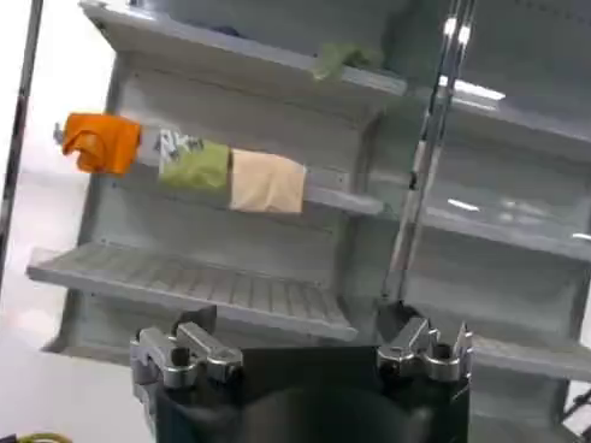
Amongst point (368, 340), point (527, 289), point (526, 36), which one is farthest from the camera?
point (527, 289)

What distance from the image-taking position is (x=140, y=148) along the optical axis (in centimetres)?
104.9

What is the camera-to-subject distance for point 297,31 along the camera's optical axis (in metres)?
1.390

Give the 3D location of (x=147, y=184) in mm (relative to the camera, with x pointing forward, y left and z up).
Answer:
(1383, 517, 128)

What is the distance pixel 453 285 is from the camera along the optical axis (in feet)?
4.862

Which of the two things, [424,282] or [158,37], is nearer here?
[158,37]

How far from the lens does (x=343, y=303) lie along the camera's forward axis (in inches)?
52.00

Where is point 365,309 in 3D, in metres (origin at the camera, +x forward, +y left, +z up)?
(1.111, -0.194, -0.246)

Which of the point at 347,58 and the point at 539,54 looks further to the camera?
the point at 539,54

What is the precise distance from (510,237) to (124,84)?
1.320 meters

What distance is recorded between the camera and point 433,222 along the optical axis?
1.045 metres

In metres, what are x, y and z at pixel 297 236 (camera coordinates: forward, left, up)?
(1.445, -0.008, -0.055)

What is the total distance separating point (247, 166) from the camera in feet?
3.448

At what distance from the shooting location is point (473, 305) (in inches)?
58.98

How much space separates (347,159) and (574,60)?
31.18 inches

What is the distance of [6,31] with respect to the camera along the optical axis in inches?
59.95

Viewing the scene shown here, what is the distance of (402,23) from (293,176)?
0.687m

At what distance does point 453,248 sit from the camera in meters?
1.461

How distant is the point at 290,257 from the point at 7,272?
2.780 feet

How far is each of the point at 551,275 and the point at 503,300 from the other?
20.9 cm

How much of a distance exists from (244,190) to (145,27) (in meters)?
0.482

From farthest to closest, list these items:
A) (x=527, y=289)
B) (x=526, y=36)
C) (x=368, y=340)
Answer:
(x=527, y=289)
(x=526, y=36)
(x=368, y=340)

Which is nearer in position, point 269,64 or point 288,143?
point 269,64
